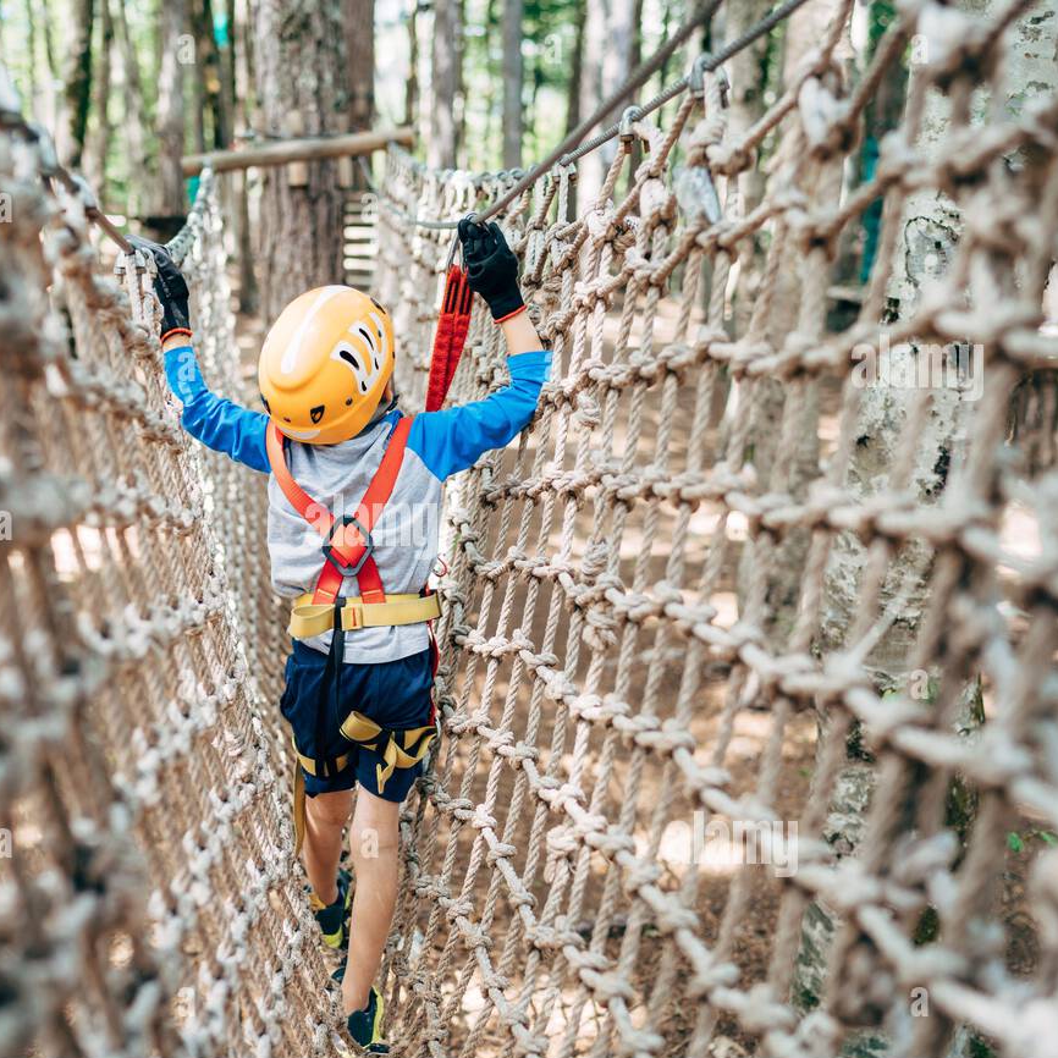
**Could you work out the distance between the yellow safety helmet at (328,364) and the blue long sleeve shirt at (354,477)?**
0.7 ft

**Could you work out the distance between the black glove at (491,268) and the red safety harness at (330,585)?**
1.9 ft

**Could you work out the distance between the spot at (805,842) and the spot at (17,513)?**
2.5 ft

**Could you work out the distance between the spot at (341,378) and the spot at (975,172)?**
3.3 ft

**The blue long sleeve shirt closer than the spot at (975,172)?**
No

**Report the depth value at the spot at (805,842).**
3.7 ft

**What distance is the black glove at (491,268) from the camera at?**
6.1 ft

